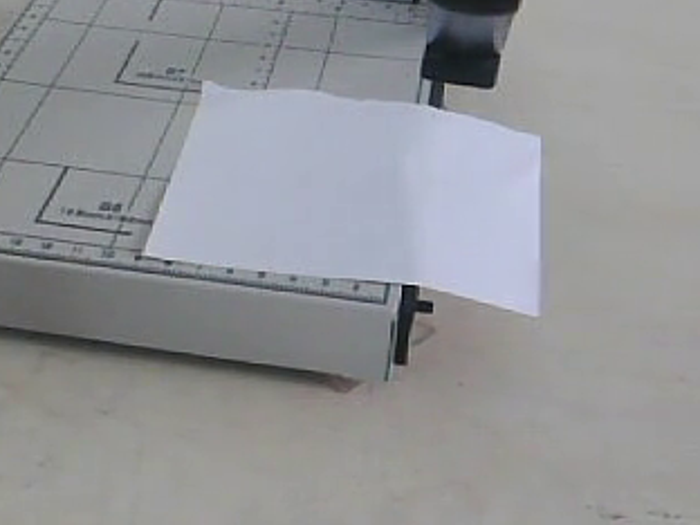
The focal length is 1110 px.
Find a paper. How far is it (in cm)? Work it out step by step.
Pixel: (295, 182)
Edges: (178, 164), (539, 220)
Apparent span = √((539 − 178)² + (220 − 164)²) = 365 px
Real span ≈ 12.9 cm
Distance from the camera = focal length × real span ÷ apparent span = 1110 × 12.9 ÷ 365 = 39.2 cm
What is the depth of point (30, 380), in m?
0.365
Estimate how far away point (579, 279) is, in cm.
41.1
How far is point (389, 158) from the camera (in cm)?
39.6
